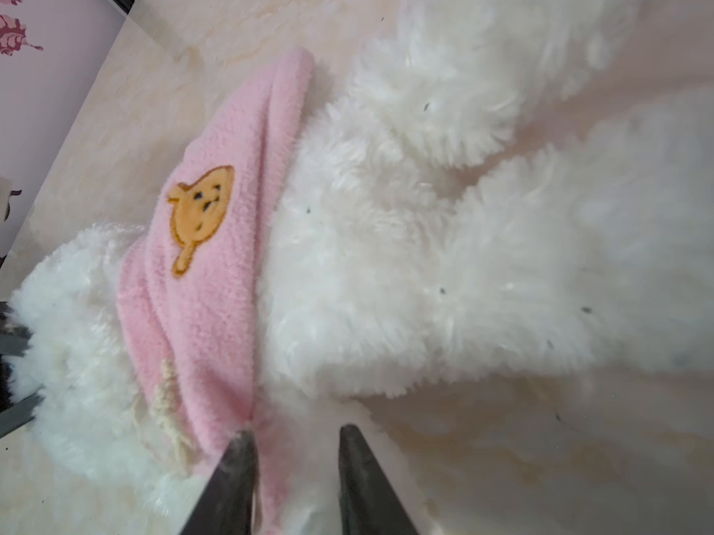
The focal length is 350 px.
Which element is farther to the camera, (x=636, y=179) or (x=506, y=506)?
(x=506, y=506)

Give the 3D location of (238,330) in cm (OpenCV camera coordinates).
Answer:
(-3.8, 1.8, 10.5)

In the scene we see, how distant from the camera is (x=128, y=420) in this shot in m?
0.128

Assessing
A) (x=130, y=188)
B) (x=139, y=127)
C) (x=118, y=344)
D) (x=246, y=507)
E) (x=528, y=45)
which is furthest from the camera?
(x=139, y=127)

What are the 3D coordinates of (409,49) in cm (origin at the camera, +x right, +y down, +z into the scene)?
(1.6, -6.5, 11.1)

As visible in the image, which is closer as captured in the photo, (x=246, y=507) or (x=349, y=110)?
(x=246, y=507)

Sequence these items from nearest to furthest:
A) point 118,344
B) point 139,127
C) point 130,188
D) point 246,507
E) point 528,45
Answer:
point 246,507 → point 528,45 → point 118,344 → point 130,188 → point 139,127

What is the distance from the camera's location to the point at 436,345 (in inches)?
4.31

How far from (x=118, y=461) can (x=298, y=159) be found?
142 millimetres

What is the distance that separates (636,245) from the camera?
0.090m

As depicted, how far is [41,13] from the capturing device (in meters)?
0.483

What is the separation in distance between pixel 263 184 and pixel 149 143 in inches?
12.78

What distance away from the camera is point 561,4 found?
9.7 centimetres

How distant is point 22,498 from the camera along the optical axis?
0.254m

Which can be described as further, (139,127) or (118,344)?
(139,127)

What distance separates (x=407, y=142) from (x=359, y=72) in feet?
0.101

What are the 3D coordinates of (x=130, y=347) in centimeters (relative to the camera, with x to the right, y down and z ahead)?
(-8.6, 2.9, 12.0)

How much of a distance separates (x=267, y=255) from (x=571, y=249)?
84 millimetres

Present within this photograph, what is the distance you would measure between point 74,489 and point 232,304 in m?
0.258

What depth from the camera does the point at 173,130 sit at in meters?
0.334

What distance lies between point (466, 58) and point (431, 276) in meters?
0.060

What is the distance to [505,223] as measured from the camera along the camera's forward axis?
10.2cm

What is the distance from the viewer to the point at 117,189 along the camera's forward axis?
0.348 metres
